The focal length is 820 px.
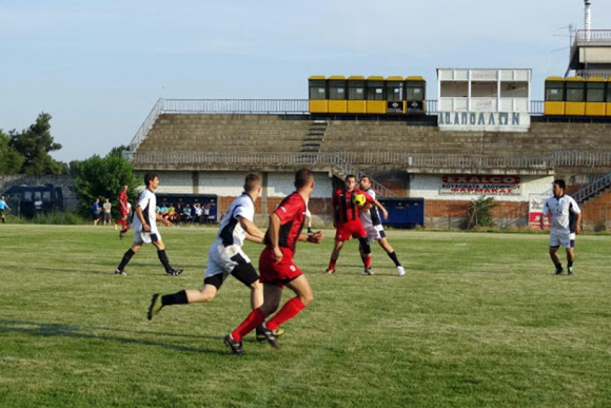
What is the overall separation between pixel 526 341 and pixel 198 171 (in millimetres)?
43174

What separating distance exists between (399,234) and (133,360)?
31.1 m

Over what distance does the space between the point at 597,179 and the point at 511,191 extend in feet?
16.0

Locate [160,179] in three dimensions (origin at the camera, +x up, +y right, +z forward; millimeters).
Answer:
(1514, -9051, 51463)

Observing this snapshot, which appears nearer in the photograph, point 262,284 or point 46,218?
point 262,284

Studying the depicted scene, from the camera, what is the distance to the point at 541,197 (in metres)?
48.4

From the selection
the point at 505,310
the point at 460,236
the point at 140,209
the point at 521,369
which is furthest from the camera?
the point at 460,236

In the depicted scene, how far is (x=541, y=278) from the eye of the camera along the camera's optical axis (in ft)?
52.7

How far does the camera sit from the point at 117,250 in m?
22.9

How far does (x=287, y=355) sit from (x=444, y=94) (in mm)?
51891

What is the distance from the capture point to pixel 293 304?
848cm

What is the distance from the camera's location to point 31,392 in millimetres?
6523

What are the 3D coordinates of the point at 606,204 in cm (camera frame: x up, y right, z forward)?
(0, 1725, 4717)

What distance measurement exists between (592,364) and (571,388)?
3.58 feet

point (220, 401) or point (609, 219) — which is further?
point (609, 219)

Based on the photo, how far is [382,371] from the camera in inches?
292

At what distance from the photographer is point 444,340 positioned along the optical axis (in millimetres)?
9057

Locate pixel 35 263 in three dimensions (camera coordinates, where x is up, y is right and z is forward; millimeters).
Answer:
(-1302, -5965, 18186)

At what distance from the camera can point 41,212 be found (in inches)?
1961

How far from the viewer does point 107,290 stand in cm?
1326

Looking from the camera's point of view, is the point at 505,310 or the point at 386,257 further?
the point at 386,257

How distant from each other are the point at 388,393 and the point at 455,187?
142ft

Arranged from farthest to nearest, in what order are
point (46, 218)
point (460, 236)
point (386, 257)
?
point (46, 218), point (460, 236), point (386, 257)
